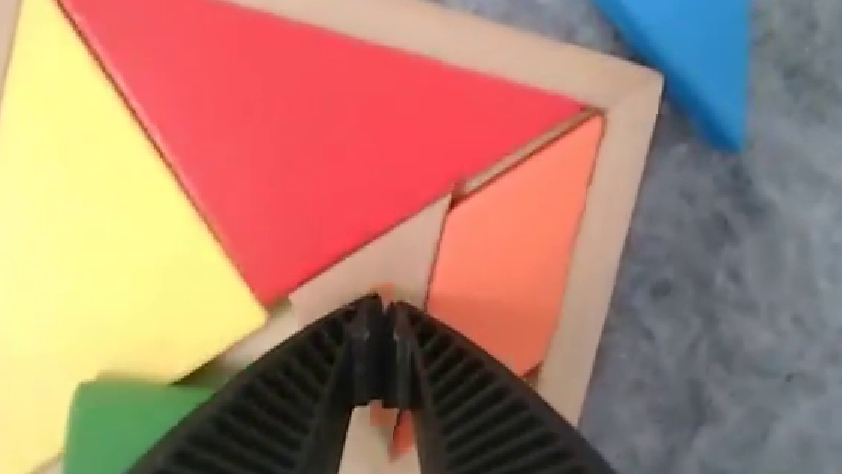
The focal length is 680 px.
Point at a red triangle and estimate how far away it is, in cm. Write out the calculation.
Pixel: (300, 150)
Opposite edges: (241, 272), (310, 26)
Span in the image = √((310 - 241)² + (272 - 26)²) = 255 px
Actual span ≈ 4.5 cm
Depth = focal length · actual span / span in the image = 680 · 4.5 / 255 = 12.0 cm
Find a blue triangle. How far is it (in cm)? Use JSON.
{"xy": [680, 21], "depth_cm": 13.0}
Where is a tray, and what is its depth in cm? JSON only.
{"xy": [597, 251], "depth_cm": 13.2}
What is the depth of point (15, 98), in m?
0.113
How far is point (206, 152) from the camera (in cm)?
11.8
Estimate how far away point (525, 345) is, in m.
0.133
